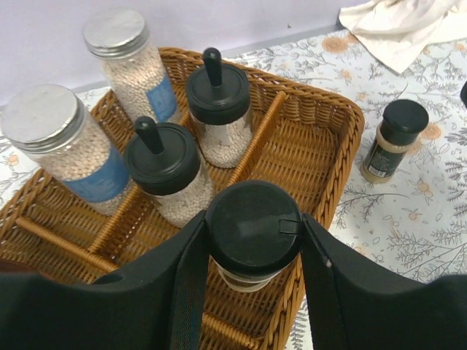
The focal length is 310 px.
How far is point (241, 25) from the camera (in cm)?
49.3
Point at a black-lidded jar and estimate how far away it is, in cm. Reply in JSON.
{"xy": [404, 116], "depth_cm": 29.3}
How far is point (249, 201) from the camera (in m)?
0.129
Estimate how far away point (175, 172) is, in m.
0.256
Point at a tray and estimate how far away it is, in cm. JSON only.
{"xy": [46, 232], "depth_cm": 29.0}
